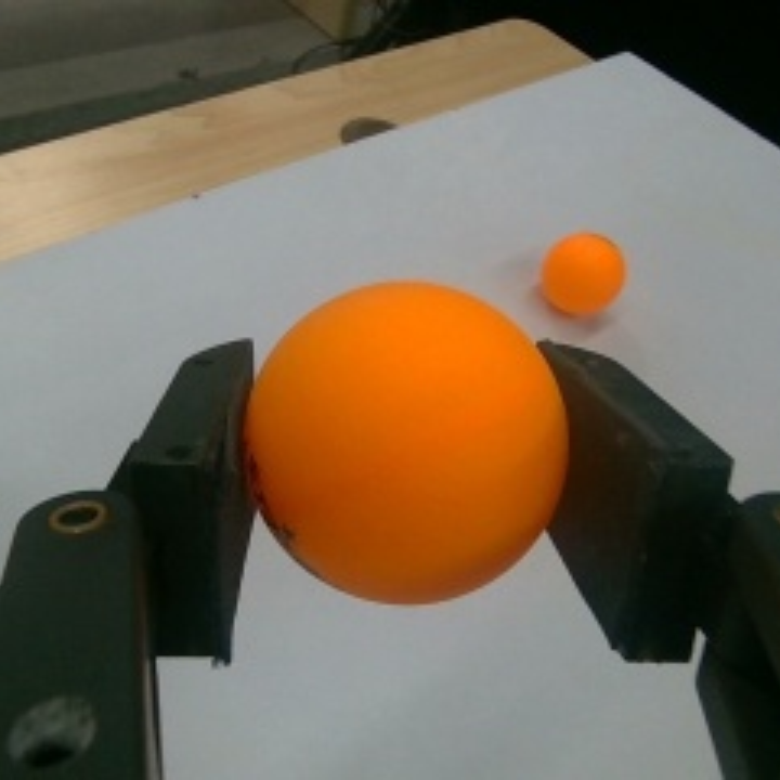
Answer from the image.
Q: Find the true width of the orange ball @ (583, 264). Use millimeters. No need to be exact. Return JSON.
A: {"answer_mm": 38}
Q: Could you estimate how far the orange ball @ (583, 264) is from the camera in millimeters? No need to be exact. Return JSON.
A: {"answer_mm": 339}
